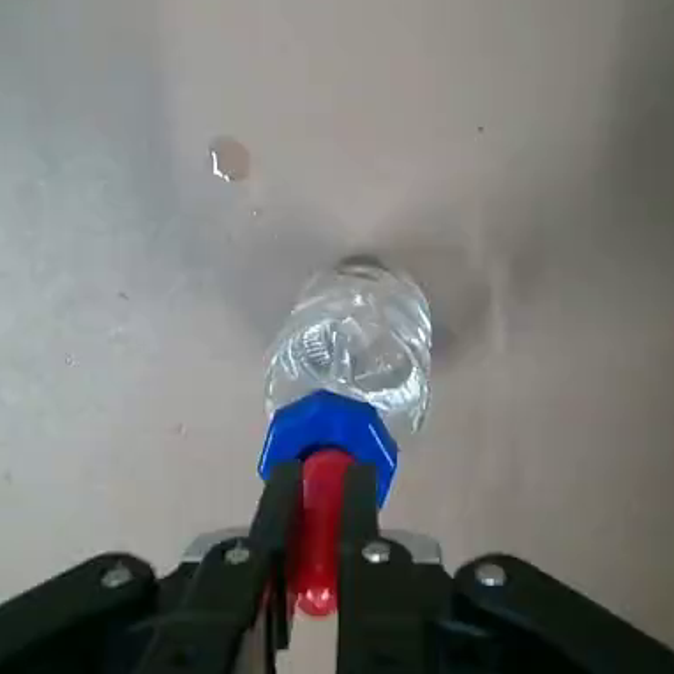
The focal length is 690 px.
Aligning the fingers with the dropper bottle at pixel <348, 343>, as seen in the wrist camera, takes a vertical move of 0.8 inches up.
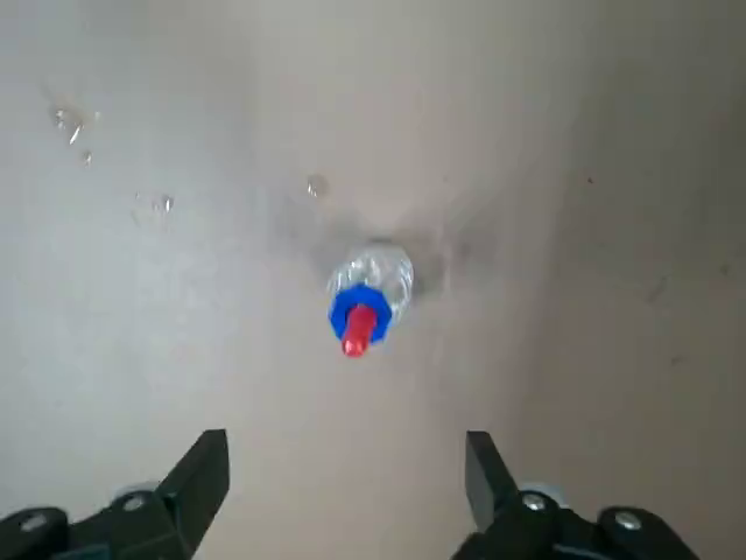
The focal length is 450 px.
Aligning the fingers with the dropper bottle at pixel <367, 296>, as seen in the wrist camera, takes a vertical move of 1.4 inches up.
